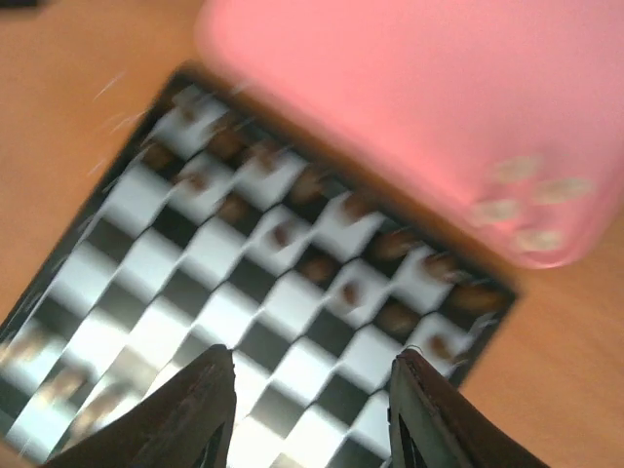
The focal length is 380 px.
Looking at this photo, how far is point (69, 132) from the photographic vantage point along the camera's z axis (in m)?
0.27

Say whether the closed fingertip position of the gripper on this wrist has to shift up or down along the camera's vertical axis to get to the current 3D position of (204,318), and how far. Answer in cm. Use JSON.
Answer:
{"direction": "down", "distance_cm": 2.3}

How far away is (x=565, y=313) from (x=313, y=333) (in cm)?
18.0

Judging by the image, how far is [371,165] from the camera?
0.27 m

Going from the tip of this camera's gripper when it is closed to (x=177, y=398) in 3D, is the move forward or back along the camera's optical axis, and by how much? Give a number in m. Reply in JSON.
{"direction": "back", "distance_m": 0.030}

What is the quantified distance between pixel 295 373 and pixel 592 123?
0.896ft

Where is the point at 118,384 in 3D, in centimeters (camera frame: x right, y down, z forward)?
(-13.0, 10.1, 25.3)

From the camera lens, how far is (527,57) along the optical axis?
0.887ft

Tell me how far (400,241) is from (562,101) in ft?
0.51

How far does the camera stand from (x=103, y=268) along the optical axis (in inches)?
10.06

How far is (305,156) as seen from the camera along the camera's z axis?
0.26 metres

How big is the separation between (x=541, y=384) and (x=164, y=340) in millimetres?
264

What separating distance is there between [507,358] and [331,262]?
144mm

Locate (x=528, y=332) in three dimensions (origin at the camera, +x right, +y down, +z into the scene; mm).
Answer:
(153, 71, 269)

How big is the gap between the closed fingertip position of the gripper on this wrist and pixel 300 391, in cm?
17.4

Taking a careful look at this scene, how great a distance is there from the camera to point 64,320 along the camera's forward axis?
25.5 cm

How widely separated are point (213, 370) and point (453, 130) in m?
0.25

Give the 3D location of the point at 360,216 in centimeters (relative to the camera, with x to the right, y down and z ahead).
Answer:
(3.2, -1.1, 25.6)

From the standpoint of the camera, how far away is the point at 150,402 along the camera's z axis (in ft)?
0.21

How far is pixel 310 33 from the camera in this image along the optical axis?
0.886ft

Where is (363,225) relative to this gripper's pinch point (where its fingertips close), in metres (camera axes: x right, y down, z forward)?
(0.033, -0.039, 0.160)

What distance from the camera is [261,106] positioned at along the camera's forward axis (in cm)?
27.2
